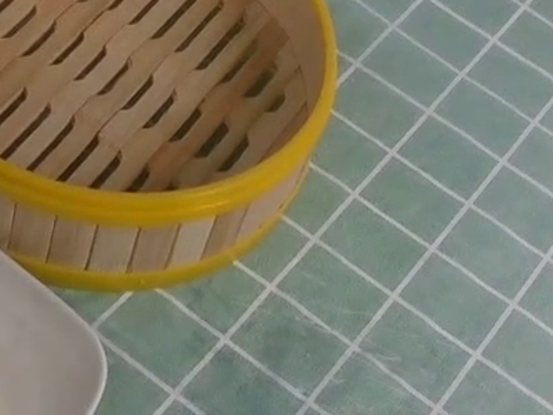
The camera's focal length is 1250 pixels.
Which is closer: the point at (47, 352), the point at (548, 112)? Reply in plain English.
=> The point at (47, 352), I think.
Estimate depth: the point at (417, 341). I need it in millimetres. Reply in plain English.
=> Close to 608 millimetres.
Check: the point at (541, 53) nearer than 1700 millimetres to camera?
=> yes
I'm wondering how far the point at (47, 352) is from the point at (417, 341). I need it in millimetres. Reply in plain English.
=> Around 183 millimetres, point to point.
Camera-to-point at (167, 185) range? I need it in millimetres. Reply in plain English.
=> I'd say 588 millimetres.
Distance from camera to the point at (479, 411): does it exceed 260 millimetres?
=> yes
Estimate how far from the lens the point at (326, 61) is. I need it in millimetres. Reply in plain English.
=> That's 615 millimetres.
